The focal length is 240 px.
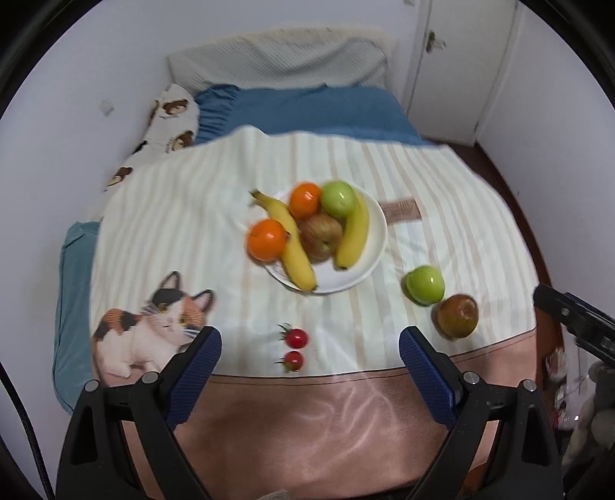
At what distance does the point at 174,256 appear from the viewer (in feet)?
1.075

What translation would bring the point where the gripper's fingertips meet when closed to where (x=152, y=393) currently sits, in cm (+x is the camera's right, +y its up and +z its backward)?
(-5.2, -1.0, 7.3)

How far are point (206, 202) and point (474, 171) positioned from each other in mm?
2047

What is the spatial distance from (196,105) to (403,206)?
1354 millimetres

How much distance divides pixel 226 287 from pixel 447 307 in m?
0.307

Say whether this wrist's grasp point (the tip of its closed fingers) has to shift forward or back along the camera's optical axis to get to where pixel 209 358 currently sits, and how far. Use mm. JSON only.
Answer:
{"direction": "back", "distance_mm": 36}

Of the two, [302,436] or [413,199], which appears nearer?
[302,436]

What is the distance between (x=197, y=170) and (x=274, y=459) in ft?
1.621

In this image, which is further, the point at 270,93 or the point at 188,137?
the point at 270,93

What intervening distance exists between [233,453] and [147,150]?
1217 millimetres

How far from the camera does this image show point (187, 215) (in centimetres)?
36.1

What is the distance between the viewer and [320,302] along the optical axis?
32.6cm

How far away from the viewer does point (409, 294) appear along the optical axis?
0.309 meters

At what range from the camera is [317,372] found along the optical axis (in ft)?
0.918

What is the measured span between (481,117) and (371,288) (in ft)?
7.240

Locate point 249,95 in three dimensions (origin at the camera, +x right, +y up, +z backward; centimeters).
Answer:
(-35.7, 101.7, -116.0)

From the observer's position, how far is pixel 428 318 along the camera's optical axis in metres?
0.294

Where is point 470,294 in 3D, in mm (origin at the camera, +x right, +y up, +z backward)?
(243, -50, -291)

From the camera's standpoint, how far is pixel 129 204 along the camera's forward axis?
14.81 inches

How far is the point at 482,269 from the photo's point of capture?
30.0cm

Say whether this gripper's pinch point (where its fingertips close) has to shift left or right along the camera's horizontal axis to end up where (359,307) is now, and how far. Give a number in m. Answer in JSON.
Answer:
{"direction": "right", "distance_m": 0.071}

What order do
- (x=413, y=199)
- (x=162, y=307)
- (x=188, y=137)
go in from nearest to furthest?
(x=162, y=307)
(x=413, y=199)
(x=188, y=137)

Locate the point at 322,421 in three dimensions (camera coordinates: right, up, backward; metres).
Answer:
(0.018, -0.202, -0.249)

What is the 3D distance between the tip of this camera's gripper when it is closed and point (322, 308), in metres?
0.194

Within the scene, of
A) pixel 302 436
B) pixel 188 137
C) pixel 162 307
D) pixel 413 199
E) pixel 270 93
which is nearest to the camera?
pixel 302 436

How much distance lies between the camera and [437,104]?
1.361 m

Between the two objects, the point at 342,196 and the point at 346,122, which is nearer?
the point at 342,196
